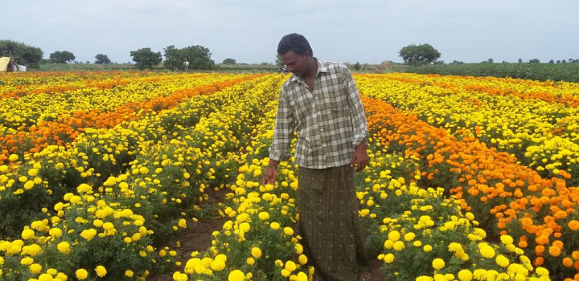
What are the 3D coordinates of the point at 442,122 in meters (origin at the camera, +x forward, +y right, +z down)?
(8.05, 3.10, -0.36)

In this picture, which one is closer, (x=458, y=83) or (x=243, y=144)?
(x=243, y=144)

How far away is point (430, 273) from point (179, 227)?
113 inches

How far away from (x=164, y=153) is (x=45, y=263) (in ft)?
8.86

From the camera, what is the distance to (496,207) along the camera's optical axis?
3824 mm

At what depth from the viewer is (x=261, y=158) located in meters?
5.80

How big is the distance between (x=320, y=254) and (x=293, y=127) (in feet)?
3.38

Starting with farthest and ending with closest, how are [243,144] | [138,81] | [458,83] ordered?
1. [138,81]
2. [458,83]
3. [243,144]

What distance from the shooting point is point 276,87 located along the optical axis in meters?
20.5

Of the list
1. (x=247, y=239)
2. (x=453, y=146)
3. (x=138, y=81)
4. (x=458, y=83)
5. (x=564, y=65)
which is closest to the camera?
(x=247, y=239)

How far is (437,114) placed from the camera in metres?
8.52

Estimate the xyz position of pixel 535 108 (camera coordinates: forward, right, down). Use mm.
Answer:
(9133, 5664, -732)

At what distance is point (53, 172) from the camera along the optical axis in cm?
491

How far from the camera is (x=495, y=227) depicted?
3.99 metres

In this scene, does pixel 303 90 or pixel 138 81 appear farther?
pixel 138 81

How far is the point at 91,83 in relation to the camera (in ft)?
68.6

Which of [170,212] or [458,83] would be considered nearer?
[170,212]

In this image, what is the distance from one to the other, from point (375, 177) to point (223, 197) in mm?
2226

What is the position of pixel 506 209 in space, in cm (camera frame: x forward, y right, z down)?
(401, 219, 70)

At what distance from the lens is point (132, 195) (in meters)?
3.81

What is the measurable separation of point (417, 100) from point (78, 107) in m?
9.32

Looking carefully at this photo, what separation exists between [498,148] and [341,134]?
15.1 feet

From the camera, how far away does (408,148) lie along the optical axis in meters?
6.33
